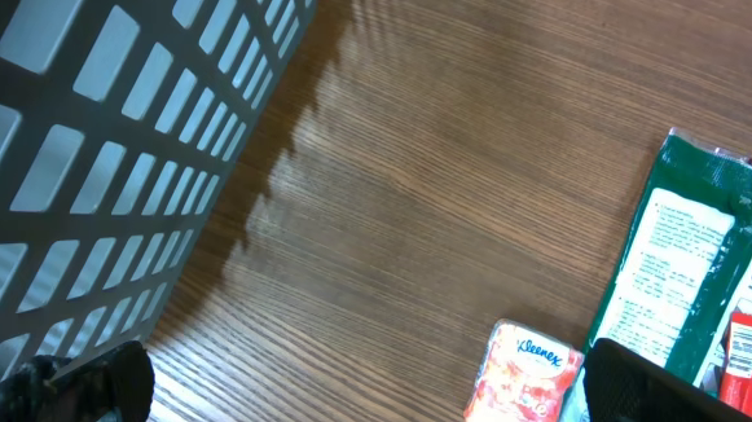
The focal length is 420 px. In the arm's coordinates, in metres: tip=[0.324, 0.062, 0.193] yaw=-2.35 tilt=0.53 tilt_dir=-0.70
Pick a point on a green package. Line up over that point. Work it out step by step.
Green package: pixel (699, 271)
Where the gripper would land: (383, 285)
Error right in the image ≈ 0.210 m
Error up in the image ≈ 0.014 m
Image right, in the arm's axes = (cos(yaw), sin(yaw)) = (cos(-2.35), sin(-2.35)) = (-0.703, -0.711)
Image up, in the arm's axes = (-sin(yaw), cos(yaw)) = (0.711, -0.703)
Move = error right × image right + error up × image up = 0.210 × (-0.703, -0.711) + 0.014 × (0.711, -0.703) = (-0.138, -0.159) m
Goal = tip + move = (0.324, 0.062) + (-0.138, -0.159) = (0.186, -0.097) m
Length of the move = √((-0.138)² + (-0.159)²) = 0.211 m
Already lined up (within 0.02 m)? 0.211 ≥ 0.02, so no
